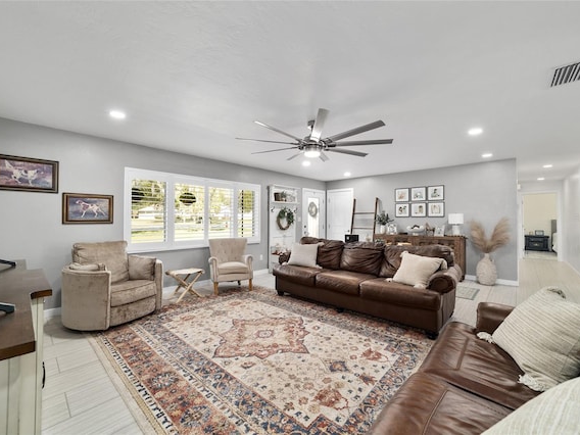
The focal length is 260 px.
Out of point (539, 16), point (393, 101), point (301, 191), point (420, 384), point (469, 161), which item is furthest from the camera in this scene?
point (301, 191)

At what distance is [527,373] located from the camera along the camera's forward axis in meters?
1.44

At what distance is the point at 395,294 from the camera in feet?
10.5

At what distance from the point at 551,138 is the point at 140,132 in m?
6.09

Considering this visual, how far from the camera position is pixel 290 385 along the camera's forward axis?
2066 millimetres

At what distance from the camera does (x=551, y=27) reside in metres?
1.75

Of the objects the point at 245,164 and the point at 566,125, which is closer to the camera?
the point at 566,125

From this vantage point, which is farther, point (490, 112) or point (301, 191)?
point (301, 191)

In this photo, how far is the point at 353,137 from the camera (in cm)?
399

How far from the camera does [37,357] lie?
118 centimetres

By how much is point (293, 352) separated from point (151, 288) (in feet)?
6.90

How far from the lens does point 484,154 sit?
5.05 m

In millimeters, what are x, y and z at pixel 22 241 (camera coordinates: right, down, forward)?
(-3429, 310, 3276)

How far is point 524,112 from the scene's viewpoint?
10.2 feet

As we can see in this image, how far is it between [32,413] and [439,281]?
341 centimetres

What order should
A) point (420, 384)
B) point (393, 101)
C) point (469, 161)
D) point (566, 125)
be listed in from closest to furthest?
point (420, 384), point (393, 101), point (566, 125), point (469, 161)

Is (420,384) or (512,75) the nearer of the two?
(420,384)

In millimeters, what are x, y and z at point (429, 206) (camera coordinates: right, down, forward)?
(3373, -257, 6454)

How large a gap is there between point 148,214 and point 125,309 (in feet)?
5.95

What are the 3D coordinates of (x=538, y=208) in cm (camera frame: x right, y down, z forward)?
(993, -34, 1075)

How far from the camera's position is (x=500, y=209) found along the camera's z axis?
556cm

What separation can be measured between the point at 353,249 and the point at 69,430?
12.4 ft

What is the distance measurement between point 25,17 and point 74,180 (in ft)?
8.60
